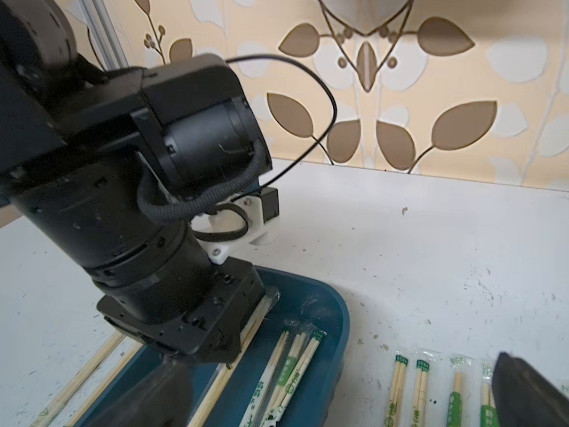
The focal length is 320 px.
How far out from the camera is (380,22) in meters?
0.47

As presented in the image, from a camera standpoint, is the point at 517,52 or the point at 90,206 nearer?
the point at 90,206

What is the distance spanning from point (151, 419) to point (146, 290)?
0.13 metres

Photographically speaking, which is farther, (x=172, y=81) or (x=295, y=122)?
(x=295, y=122)

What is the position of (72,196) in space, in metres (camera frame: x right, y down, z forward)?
(-0.096, -0.008, 0.166)

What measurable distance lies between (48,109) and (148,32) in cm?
66.5

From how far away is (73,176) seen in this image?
163mm

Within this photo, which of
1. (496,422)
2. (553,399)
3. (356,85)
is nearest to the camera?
(553,399)

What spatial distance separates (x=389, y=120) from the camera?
54.5 cm

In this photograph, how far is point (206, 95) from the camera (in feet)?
0.56

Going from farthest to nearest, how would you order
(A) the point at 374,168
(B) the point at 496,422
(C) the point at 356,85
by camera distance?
(A) the point at 374,168 → (C) the point at 356,85 → (B) the point at 496,422

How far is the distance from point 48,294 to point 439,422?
0.51 meters

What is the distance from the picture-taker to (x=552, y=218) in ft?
1.31

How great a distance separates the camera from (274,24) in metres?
0.56

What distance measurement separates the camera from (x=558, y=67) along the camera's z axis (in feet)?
1.25

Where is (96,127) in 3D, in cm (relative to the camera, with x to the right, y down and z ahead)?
(-8.7, -3.8, 16.5)

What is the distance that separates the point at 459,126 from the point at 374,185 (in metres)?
0.17

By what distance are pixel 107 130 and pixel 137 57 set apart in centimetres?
71.0

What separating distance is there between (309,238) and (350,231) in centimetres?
6.1

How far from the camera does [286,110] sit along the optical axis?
64.3 centimetres

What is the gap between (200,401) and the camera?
0.31m

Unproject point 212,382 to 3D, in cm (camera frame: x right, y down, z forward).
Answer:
(-6.4, 14.8, 31.8)

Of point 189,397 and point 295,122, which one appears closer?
point 189,397
